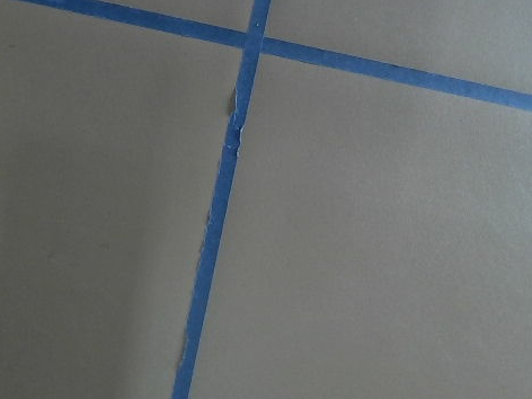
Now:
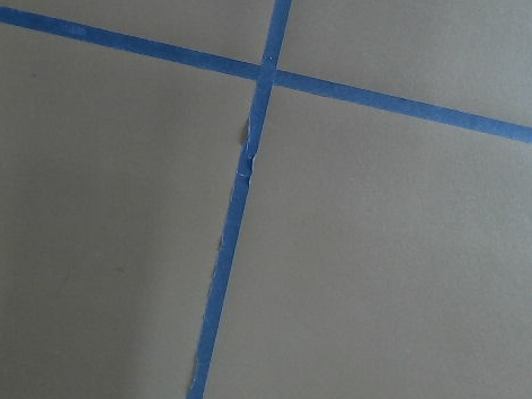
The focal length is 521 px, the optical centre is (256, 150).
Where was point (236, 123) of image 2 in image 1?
[222, 93]
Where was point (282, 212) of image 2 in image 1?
[271, 184]
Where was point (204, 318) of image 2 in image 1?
[193, 294]
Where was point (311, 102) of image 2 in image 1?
[300, 70]
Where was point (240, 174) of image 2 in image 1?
[228, 145]
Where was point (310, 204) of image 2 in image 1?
[300, 176]
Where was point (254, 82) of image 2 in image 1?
[240, 50]
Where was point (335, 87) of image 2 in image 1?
[325, 54]
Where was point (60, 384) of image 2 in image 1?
[46, 363]
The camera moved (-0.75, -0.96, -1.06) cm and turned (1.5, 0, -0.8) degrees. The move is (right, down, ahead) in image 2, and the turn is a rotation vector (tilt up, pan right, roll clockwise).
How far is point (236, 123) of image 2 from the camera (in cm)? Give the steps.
Match in image 1: (222, 93)
Lens distortion: small
Without the rotation = (222, 93) rotated by (-1.5, 0, 0.8) degrees = (223, 106)
Parallax in y = 106 - 123 = -17 px
Pixels from centre = 106 - 150 = -44 px
Depth = (focal length × move down - pixels from centre × move ahead) / parallax = (521 × (-0.96) - (-44) × (-1.06)) / (-17) = (-500.16 - 46.64) / (-17) = -546.8 / (-17) = 32.2 cm
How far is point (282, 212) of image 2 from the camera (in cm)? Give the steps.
Match in image 1: (271, 184)
Lens distortion: small
Without the rotation = (271, 184) rotated by (-1.5, 0, 0.8) degrees = (270, 198)
Parallax in y = 198 - 212 = -14 px
Pixels from centre = 198 - 150 = 48 px
Depth = (focal length × move down - pixels from centre × move ahead) / parallax = (521 × (-0.96) - 48 × (-1.06)) / (-14) = (-500.16 - (-50.88)) / (-14) = -449.28 / (-14) = 32.1 cm
